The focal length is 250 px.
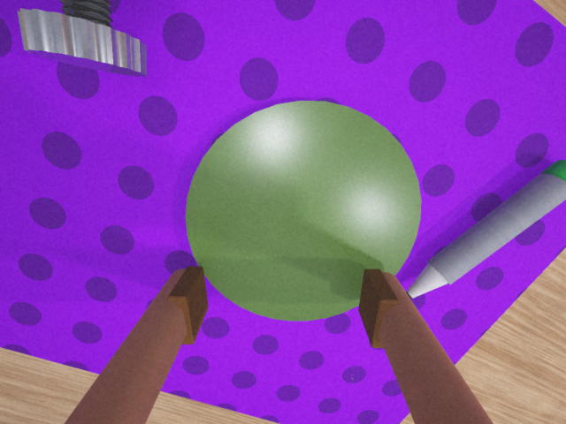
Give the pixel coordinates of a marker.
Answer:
[494,230]

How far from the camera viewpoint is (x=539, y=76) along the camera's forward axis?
0.095 m

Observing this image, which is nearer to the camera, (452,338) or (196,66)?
(196,66)

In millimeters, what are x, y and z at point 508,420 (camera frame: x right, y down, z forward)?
(151, 140, 167)

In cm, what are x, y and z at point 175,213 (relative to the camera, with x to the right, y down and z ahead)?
(-4.6, 0.1, 10.6)

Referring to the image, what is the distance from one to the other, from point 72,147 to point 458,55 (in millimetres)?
149

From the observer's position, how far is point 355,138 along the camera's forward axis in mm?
96

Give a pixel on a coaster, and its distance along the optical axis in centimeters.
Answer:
(302, 209), 10.4 centimeters

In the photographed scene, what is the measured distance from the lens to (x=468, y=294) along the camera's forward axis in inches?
5.08

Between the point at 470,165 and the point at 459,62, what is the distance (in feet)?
0.135

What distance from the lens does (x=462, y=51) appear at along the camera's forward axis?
9.1cm

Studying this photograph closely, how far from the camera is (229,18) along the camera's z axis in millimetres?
84

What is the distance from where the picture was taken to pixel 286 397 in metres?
0.148

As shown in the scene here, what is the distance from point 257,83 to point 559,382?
24.8 cm

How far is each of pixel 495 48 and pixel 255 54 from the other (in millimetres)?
88

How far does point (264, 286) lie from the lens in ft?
0.381

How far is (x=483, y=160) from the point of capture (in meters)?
0.105

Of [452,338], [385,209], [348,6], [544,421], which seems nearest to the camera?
[348,6]

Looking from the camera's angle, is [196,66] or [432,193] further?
[432,193]
